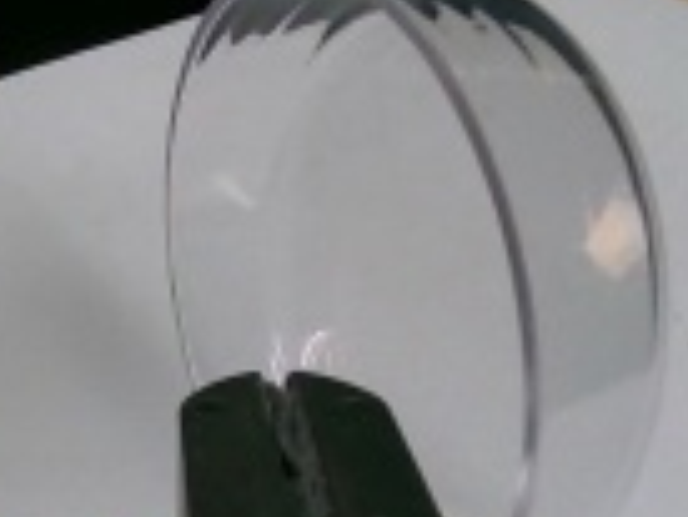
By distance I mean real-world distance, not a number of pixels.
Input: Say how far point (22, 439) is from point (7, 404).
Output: 18 millimeters
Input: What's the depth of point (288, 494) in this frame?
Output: 87 millimeters
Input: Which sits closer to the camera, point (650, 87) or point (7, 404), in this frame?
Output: point (7, 404)
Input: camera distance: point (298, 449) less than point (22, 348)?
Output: yes
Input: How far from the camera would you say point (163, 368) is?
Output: 345 millimeters
